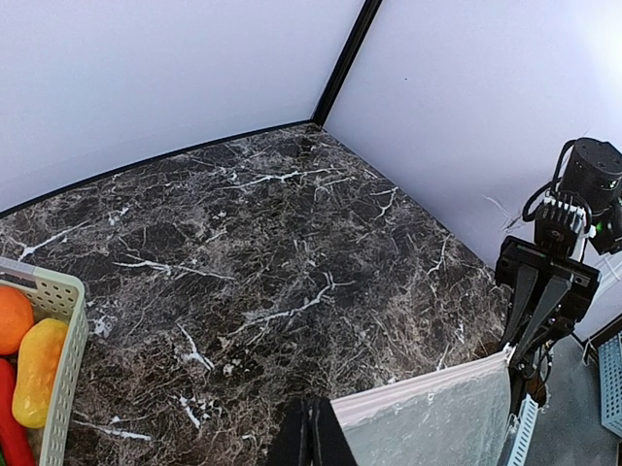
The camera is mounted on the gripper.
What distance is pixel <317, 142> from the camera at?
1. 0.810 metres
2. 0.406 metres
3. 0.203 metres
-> 1
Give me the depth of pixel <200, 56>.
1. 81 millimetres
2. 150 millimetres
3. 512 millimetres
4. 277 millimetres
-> 3
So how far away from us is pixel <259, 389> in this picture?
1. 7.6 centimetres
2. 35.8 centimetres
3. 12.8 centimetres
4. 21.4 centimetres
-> 2
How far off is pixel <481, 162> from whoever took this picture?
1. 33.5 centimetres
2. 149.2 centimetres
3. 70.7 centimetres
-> 3
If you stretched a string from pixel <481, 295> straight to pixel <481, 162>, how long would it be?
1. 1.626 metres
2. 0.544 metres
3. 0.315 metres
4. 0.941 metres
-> 3
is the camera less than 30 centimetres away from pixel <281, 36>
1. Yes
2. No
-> 2
